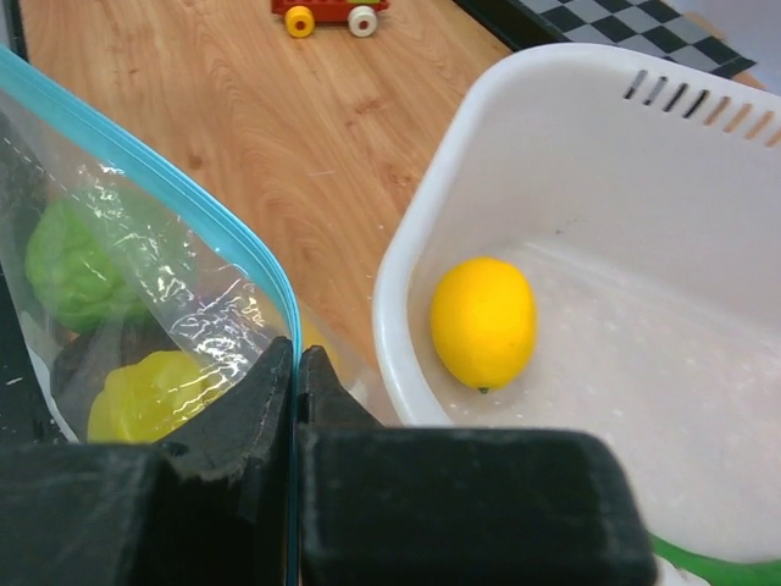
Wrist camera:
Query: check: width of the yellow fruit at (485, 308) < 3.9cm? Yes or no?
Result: no
